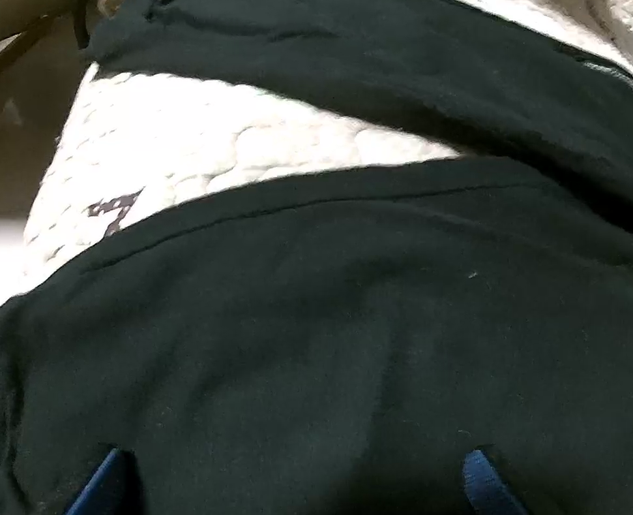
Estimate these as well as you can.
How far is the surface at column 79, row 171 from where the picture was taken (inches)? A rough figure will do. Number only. 6
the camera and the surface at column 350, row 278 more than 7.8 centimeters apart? yes
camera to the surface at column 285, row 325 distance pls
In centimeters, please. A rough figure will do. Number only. 11
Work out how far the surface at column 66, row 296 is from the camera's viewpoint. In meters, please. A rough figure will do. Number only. 0.11
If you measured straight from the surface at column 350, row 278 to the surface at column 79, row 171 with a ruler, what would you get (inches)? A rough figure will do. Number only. 5
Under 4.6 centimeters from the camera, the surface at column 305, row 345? no
